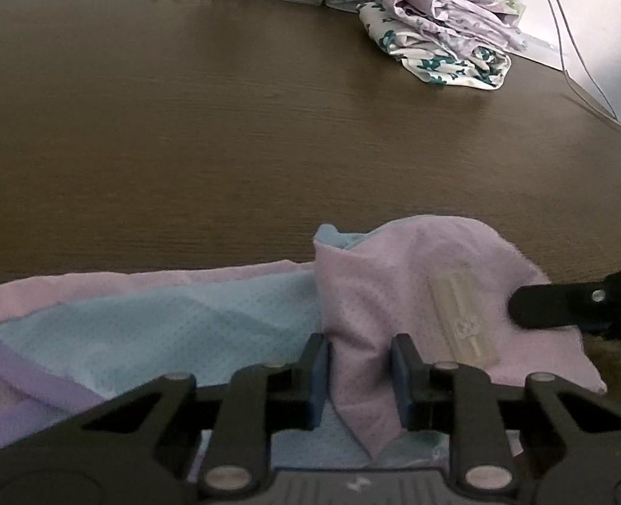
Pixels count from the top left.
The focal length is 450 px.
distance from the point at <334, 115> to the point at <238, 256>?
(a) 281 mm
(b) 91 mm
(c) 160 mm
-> (c) 160 mm
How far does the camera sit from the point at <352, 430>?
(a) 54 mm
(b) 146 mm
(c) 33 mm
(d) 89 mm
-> (b) 146 mm
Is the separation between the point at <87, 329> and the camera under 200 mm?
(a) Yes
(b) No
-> (a) Yes
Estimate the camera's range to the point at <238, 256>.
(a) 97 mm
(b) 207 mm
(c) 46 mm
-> (b) 207 mm
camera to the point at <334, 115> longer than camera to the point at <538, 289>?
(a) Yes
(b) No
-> (a) Yes
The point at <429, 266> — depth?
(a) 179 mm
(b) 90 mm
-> (a) 179 mm
